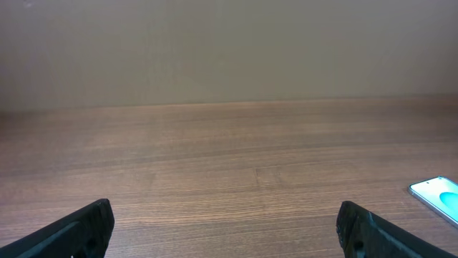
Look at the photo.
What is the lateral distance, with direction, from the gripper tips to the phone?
right by 29.4 centimeters
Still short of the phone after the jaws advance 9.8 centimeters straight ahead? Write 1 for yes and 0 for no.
1
